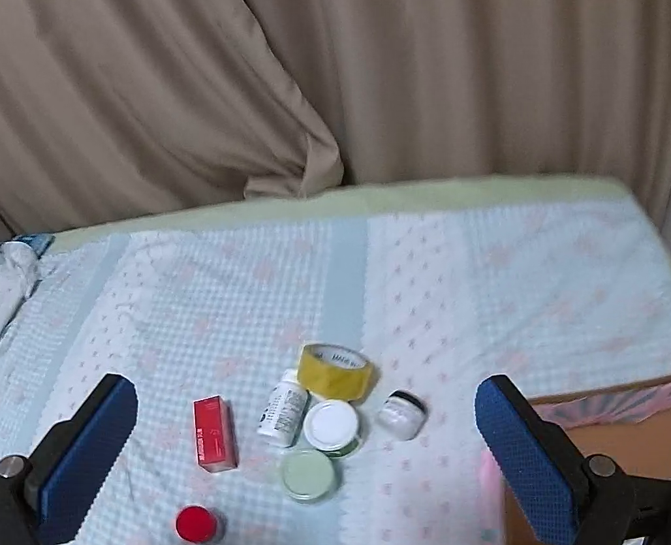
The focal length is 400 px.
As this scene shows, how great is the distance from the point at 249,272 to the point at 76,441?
69.7cm

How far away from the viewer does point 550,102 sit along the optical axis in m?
0.711

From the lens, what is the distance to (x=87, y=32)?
0.644 meters

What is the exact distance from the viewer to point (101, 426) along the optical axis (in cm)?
7.9

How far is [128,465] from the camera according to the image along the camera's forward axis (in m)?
0.517

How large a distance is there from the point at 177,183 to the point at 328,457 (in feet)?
2.688

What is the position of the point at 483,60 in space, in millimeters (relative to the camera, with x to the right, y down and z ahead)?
(295, -405, 660)

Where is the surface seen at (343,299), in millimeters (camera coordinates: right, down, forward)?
(13, 46, 667)

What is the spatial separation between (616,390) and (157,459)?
2.065 ft

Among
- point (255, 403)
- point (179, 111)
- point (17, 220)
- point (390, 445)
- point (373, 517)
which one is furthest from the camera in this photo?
point (17, 220)

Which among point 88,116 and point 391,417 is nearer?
point 391,417

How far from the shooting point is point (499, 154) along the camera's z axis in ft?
2.719

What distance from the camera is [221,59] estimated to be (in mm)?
681

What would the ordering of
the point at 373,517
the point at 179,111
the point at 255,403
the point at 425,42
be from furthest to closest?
the point at 179,111 → the point at 425,42 → the point at 255,403 → the point at 373,517

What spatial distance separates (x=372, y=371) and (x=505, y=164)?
58.7 centimetres

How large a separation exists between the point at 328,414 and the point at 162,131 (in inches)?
29.46

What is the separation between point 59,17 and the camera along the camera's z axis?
61.6 cm

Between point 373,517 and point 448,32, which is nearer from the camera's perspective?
point 373,517

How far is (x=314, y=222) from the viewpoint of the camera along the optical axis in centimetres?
81.0

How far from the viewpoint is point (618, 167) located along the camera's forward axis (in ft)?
2.474

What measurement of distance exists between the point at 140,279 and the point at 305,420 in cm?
53.3

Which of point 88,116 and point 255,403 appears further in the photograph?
point 88,116

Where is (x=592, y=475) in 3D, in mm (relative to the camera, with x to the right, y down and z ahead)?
(56, 43, 64)
